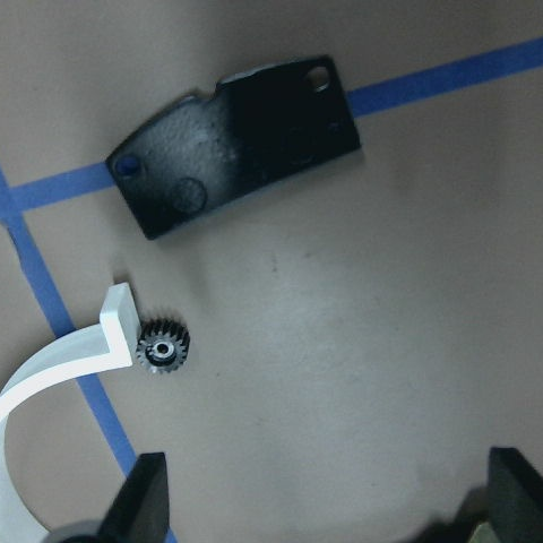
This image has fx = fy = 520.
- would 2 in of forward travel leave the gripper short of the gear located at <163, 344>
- yes
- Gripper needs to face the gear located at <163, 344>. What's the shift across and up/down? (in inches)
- 2.5 in to the left and 0.8 in up
